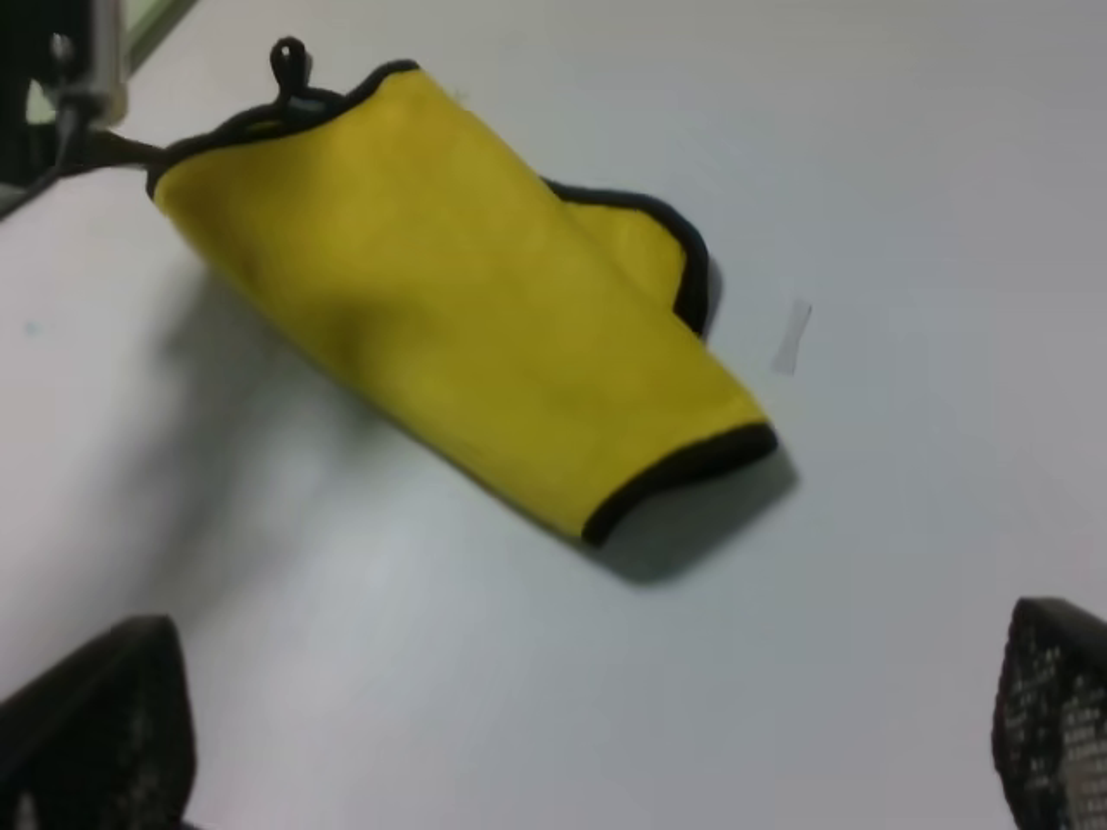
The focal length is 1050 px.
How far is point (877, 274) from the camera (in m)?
0.471
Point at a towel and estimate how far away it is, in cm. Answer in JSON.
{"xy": [467, 329], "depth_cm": 44.6}
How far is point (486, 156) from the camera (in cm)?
49.7
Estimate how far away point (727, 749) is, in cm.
36.6
